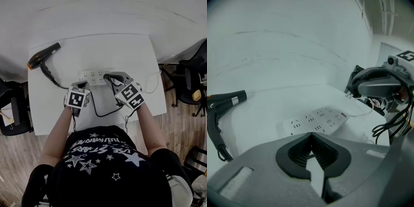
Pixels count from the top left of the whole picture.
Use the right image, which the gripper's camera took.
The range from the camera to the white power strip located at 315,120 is 16.6 cm.
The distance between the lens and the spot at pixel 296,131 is 13.1 cm.
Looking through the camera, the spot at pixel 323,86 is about 53.0 cm away.
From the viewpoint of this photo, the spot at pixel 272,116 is 18.1 cm away.
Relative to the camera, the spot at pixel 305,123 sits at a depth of 15.3 cm.
